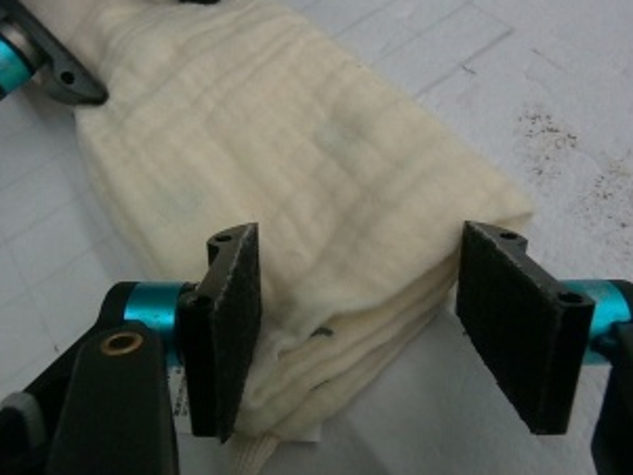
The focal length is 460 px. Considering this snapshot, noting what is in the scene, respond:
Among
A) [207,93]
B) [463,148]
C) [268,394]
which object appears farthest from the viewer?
[207,93]

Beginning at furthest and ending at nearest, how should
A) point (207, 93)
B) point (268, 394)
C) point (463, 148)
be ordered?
1. point (207, 93)
2. point (463, 148)
3. point (268, 394)

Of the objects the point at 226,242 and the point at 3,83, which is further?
the point at 3,83

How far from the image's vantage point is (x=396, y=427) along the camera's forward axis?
9.8 centimetres

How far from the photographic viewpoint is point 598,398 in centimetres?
9.4

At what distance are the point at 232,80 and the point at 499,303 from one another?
0.10 metres

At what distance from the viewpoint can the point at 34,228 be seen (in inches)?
5.22

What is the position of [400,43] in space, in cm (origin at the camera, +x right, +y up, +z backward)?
(2.8, 6.5, -15.4)

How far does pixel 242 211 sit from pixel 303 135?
0.03 meters

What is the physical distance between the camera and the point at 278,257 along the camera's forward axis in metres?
0.10

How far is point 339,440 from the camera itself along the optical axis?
3.86 inches

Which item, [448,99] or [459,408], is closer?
[459,408]

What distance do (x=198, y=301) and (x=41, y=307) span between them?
0.245 ft

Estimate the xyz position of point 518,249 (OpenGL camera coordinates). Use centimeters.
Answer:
(3.6, -0.2, -8.1)

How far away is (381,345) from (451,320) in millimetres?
16

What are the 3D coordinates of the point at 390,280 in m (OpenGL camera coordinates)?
(0.015, -0.009, -0.093)

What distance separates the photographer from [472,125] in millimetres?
135

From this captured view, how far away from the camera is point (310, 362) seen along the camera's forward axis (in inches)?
3.51

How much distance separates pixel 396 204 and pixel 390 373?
36mm

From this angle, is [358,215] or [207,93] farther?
[207,93]

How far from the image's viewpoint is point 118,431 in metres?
0.05

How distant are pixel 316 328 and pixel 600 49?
13.0 centimetres

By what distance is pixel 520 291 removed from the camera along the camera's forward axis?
7.2 cm
